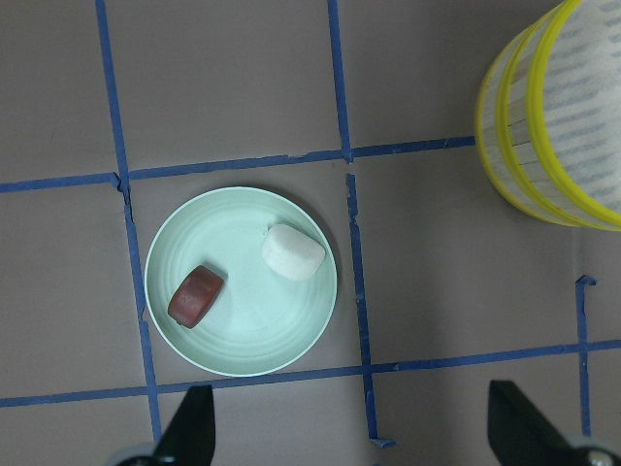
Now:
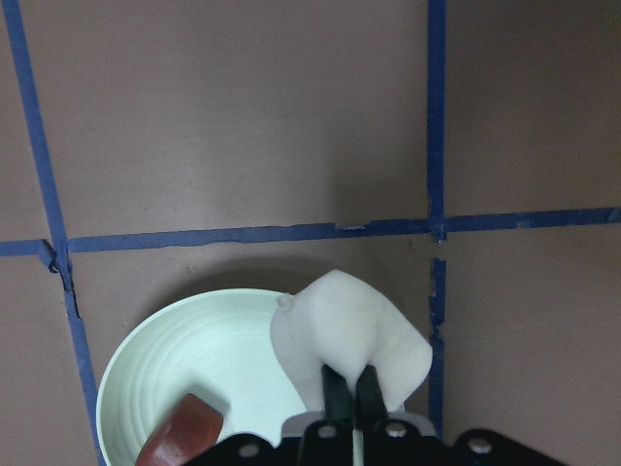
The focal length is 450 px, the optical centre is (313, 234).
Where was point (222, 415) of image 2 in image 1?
[223, 279]
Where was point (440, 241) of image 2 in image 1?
[350, 163]
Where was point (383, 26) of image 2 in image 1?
[308, 44]
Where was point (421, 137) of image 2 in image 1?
[333, 102]
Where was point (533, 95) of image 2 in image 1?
[392, 77]
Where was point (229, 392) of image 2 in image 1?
[226, 266]
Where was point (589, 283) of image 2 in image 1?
[439, 185]
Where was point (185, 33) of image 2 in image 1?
[201, 51]
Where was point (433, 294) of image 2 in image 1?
[349, 196]
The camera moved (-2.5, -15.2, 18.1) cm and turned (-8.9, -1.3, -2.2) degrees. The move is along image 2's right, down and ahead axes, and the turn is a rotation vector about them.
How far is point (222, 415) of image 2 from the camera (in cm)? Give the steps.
Match in image 1: (223, 279)
Lens distortion: small
With the camera's turn undone = (223, 279) rotated by (8.9, 1.3, 2.2) degrees = (234, 206)
Shift in y = 206 - 415 = -209 px
Pixels from centre = 206 - 234 = -28 px
Depth = (focal length × move down - pixels from centre × move ahead) / shift = (450 × (-15.2) - (-28) × 18.1) / (-209) = (-6840 - (-506.8)) / (-209) = -6333.2 / (-209) = 30.3 cm
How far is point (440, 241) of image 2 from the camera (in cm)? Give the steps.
Match in image 1: (350, 163)
Lens distortion: small
With the camera's turn undone = (350, 163) rotated by (8.9, 1.3, 2.2) degrees = (366, 90)
Shift in y = 90 - 241 = -151 px
Pixels from centre = 90 - 234 = -144 px
Depth = (focal length × move down - pixels from centre × move ahead) / shift = (450 × (-15.2) - (-144) × 18.1) / (-151) = (-6840 - (-2606.4)) / (-151) = -4233.6 / (-151) = 28.0 cm
